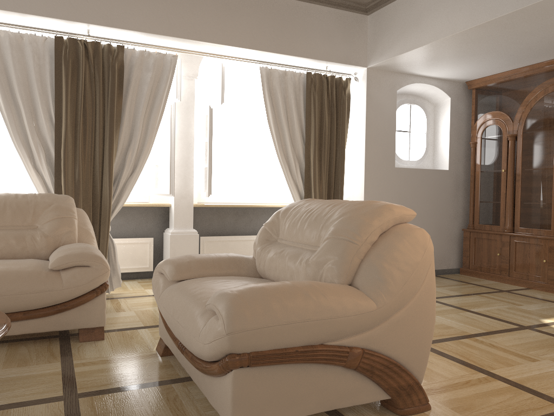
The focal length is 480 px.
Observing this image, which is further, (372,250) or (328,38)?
(328,38)

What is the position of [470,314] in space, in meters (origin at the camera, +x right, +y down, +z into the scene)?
(1.53, 0.84, 3.79)

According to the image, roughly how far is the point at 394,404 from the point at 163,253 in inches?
138

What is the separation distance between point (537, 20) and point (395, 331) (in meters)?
3.02

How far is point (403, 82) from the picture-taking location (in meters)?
5.39

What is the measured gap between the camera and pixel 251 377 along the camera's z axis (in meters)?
1.72

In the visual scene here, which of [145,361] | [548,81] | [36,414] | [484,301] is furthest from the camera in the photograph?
[548,81]

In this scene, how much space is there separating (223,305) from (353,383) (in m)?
0.63

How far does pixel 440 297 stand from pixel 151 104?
126 inches

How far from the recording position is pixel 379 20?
16.3 ft

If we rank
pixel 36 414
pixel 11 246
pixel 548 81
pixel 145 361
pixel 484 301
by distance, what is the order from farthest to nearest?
pixel 548 81 > pixel 484 301 > pixel 11 246 > pixel 145 361 > pixel 36 414

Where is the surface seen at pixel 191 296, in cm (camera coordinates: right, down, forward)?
(-39, 41, 220)

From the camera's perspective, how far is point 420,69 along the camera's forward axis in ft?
17.1

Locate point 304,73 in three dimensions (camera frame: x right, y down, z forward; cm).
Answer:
(32, -153, 546)

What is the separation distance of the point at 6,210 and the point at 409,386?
110 inches

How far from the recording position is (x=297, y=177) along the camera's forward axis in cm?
505

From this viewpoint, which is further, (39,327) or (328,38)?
(328,38)

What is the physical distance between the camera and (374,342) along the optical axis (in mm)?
1948

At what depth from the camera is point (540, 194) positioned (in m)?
4.90

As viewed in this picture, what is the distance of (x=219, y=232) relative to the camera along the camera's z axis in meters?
5.47

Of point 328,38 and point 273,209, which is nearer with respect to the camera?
point 328,38

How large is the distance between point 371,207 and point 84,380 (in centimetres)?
161

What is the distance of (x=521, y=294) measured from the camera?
4595 millimetres
